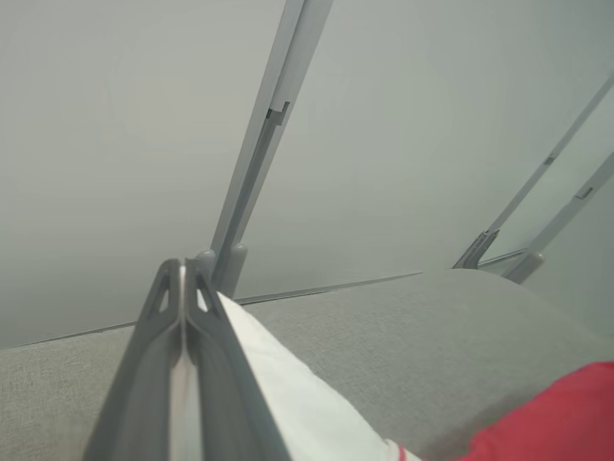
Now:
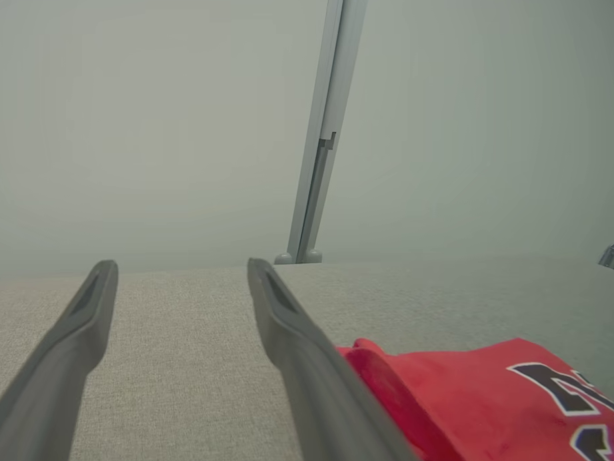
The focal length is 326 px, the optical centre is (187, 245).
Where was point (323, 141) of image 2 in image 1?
[272, 112]
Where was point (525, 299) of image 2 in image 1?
[521, 385]
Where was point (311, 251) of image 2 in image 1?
[236, 246]
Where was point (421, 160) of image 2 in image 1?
[369, 146]
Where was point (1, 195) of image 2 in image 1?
out of view
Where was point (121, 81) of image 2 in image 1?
out of view
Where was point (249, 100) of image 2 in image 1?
[180, 31]
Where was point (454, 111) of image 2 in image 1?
[415, 92]
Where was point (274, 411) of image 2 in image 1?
out of view
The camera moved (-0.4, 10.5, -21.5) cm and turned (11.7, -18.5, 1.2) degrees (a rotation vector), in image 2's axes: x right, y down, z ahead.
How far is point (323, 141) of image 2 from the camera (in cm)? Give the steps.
Match in image 1: (272, 112)
Lens distortion: small
Without the rotation = (272, 112) rotated by (-11.7, 18.5, -1.2) degrees = (387, 169)
Shift in x = 387 - 323 = 64 px
Pixels from centre = 387 - 187 = 200 px
Depth = (focal length · move right - pixels from centre · move ahead) / shift = (326 · (-0.4) - 200 · (-21.5)) / 64 = (-130.4 - (-4300)) / 64 = 4169.6 / 64 = 65.2 cm
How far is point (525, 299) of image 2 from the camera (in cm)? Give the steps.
Match in image 1: (521, 385)
Lens distortion: too large to triangulate
Depth by eye ≈ 35.7 cm
